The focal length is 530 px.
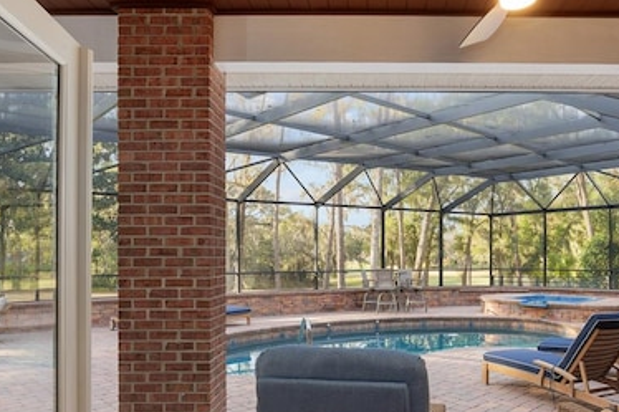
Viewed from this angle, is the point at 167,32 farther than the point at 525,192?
No

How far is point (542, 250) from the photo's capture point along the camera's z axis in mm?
13298

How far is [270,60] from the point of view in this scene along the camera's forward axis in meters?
3.92

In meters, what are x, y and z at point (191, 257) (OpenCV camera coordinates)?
(-0.76, 0.35, 3.59)

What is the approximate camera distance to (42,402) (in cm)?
206

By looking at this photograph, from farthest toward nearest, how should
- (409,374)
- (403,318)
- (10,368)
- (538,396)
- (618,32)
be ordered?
(403,318)
(538,396)
(618,32)
(10,368)
(409,374)

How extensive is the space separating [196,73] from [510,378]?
4431 millimetres

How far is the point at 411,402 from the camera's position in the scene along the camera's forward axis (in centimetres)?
173

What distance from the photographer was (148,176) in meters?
3.67

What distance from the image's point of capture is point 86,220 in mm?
2155

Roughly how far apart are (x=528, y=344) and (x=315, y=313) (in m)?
4.67

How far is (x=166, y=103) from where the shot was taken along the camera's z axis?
3.72 metres

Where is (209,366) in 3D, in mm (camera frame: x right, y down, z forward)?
(-649, 1069, 3517)

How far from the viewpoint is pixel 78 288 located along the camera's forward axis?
2.09 meters

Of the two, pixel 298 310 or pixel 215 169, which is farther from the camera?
pixel 298 310

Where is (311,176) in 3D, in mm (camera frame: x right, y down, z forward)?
(111, -657, 12506)

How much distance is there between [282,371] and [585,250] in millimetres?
12984

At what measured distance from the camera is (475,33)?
3.18m

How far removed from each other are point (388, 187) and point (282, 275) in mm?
3568

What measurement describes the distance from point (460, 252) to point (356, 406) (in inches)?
506

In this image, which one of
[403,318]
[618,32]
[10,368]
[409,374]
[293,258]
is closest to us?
[409,374]

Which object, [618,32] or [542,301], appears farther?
[542,301]

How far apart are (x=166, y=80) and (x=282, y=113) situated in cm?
368
